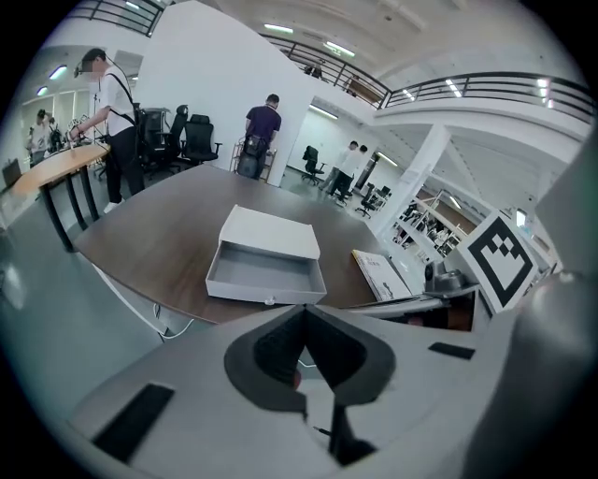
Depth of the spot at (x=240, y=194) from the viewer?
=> 62.3 centimeters
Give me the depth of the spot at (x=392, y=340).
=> 5.2 centimeters
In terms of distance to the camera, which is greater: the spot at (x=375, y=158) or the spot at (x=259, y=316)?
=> the spot at (x=375, y=158)
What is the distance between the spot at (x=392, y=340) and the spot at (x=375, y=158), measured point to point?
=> 657.3 centimeters
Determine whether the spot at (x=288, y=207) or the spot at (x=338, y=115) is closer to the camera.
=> the spot at (x=288, y=207)
